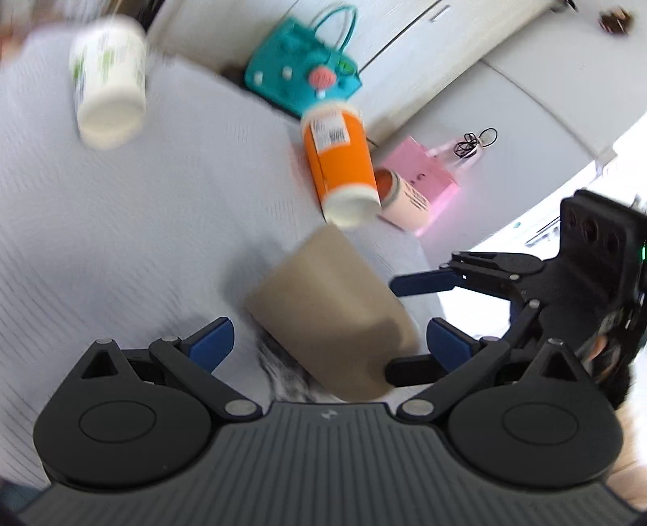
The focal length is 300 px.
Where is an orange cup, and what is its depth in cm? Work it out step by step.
Location: (331, 126)
Edge pixels: (311, 171), (370, 157)
Size in the image = sqrt((370 - 311)^2 + (171 - 157)^2) = 61 px
Actual size ≈ 6.4 cm
Distance = focal length * actual size / size in the image = 300 * 6.4 / 61 = 31.5 cm
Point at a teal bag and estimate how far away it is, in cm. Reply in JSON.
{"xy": [293, 70], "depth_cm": 69.0}
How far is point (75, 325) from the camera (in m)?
0.10
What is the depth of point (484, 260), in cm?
21.8
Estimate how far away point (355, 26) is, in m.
0.77
